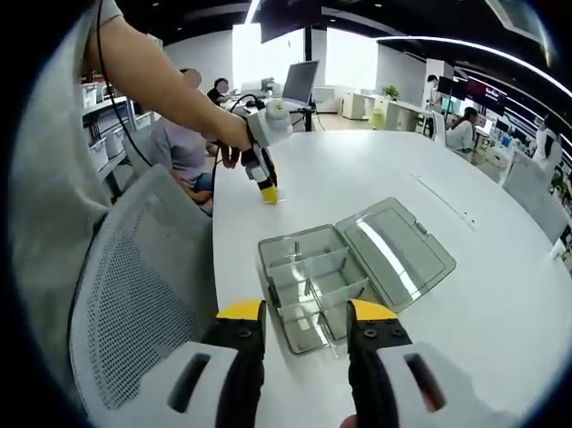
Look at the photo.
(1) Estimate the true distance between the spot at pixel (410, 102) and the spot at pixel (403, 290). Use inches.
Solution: 231.5
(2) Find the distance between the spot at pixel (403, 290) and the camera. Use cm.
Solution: 19.1
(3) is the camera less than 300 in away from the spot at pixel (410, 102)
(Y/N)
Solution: Y
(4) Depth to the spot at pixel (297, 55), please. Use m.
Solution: 2.988
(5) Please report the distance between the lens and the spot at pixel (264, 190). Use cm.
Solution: 37.1
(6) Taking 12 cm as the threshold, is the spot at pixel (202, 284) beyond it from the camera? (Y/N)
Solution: Y
